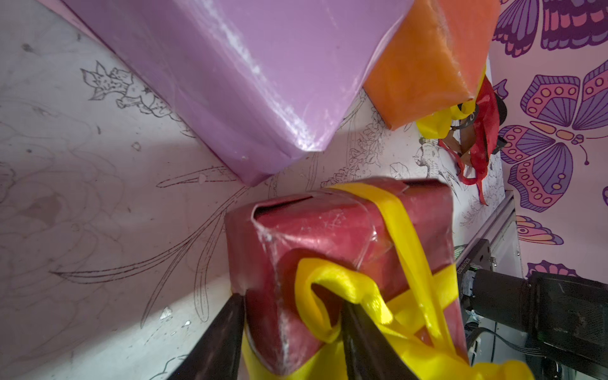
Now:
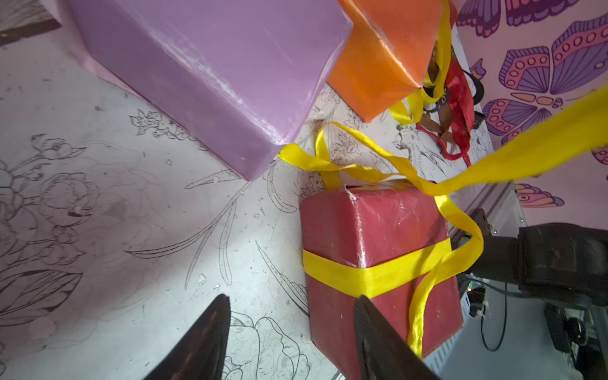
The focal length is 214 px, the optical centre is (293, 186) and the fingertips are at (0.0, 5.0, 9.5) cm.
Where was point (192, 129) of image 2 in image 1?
[174, 104]
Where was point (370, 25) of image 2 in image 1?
[432, 6]
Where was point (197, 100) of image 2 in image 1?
[187, 60]
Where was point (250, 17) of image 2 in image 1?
out of view
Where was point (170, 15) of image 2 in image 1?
out of view
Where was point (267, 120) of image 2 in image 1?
[295, 110]
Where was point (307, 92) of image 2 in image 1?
[353, 77]
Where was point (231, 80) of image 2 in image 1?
[246, 30]
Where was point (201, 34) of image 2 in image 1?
out of view
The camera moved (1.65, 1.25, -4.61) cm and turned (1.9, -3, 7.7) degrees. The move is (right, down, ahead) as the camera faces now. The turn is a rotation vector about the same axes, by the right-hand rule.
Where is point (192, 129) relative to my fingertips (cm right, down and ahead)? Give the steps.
Match in image 1: (174, 104)
Lens distortion: small, but non-square pixels can throw off triangulation
Depth ≈ 16.2 cm
Right of the camera ≈ -7.7 cm
Down from the camera ≈ -4.1 cm
Offset = (right, down, depth) - fingertips = (-7.7, -4.1, 16.2) - (0.0, 5.0, 9.5) = (-7.7, -9.1, 6.7) cm
Would closing now pinch that exact spot? no
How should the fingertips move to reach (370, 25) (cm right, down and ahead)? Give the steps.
Match in image 1: (432, 6)
Lens distortion: small
With the camera's turn undone = (432, 6) rotated by (-1.9, 3, -7.7) degrees = (419, -5)
Parallax in x = 419 - 370 = 49 px
Pixels from centre = 419 - 293 = 126 px
Depth = (focal length · move right - pixels from centre · move ahead) / parallax = (214 · 1.65 - 126 · (-4.61)) / 49 = (353.1 - (-580.86)) / 49 = 933.96 / 49 = 19.1 cm
Right of the camera ≈ 7.0 cm
Down from the camera ≈ -13.5 cm
Offset = (right, down, depth) - fingertips = (7.0, -13.5, 19.1) - (0.0, 5.0, 9.5) = (7.0, -18.5, 9.6) cm
Would closing now pinch that exact spot? no
